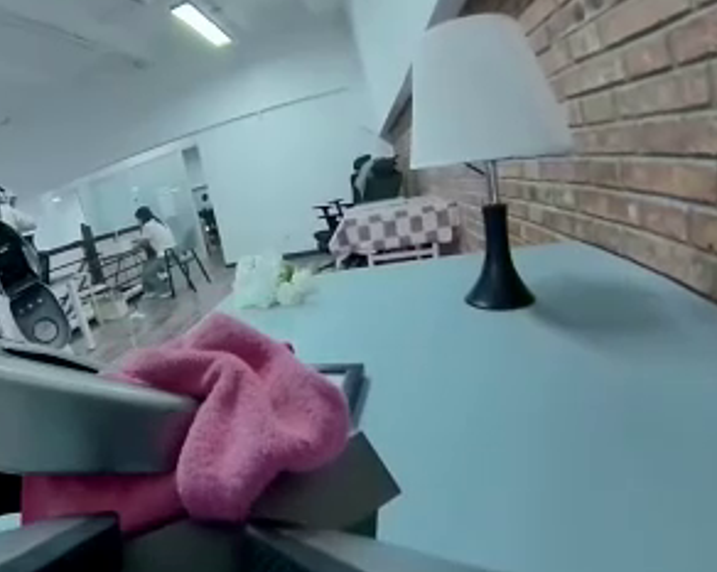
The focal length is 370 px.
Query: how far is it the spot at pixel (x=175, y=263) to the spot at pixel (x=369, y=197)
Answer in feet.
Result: 8.1
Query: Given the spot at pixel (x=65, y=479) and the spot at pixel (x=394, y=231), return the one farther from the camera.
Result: spot at pixel (x=394, y=231)
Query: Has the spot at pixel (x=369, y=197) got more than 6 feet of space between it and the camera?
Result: yes
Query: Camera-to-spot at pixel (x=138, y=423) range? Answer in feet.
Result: 0.3
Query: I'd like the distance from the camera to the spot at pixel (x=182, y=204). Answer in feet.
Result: 14.1
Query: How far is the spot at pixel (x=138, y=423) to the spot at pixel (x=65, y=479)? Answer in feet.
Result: 0.1
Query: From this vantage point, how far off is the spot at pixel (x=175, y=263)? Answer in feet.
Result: 13.5
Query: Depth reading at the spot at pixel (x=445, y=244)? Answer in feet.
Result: 6.4
